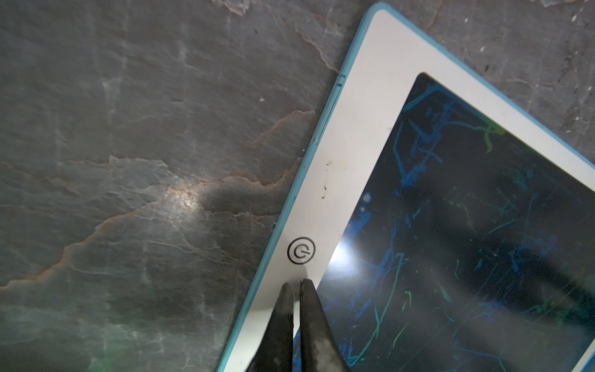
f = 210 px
**Question:** open gripper how much for the round button at <302, 247> (cm)?
**Answer:** 1.3 centimeters

